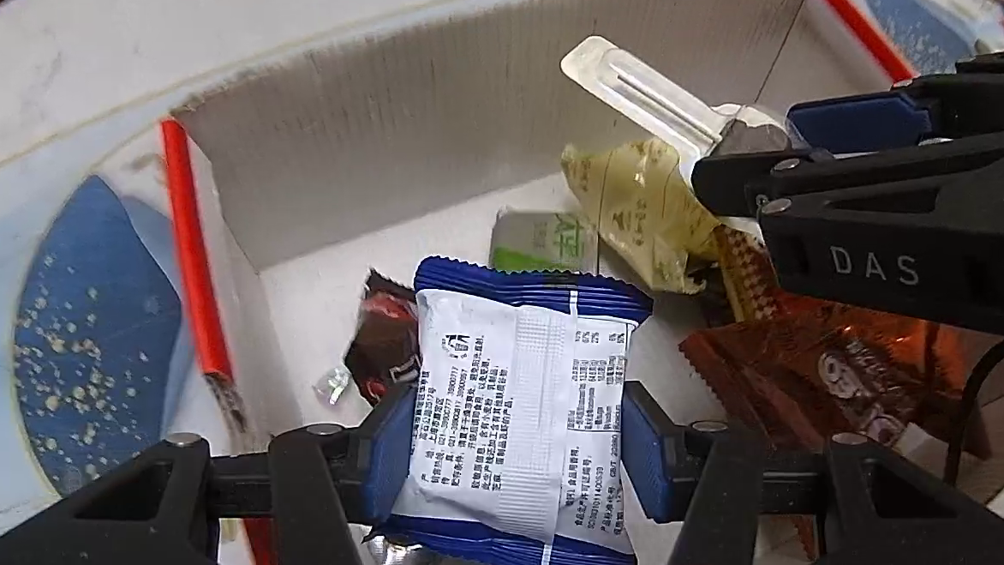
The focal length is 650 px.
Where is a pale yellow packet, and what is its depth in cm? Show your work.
Location: (630, 189)
Opposite edges: (611, 150), (695, 292)
Size in the image = sqrt((695 - 611)**2 + (292 - 150)**2) = 165 px
Physical size ~ 6.8 cm
Depth = focal length * physical size / size in the image = 650 * 6.8 / 165 = 26.8 cm
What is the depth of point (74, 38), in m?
0.346
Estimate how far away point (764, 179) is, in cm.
15.7
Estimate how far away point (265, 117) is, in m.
0.206
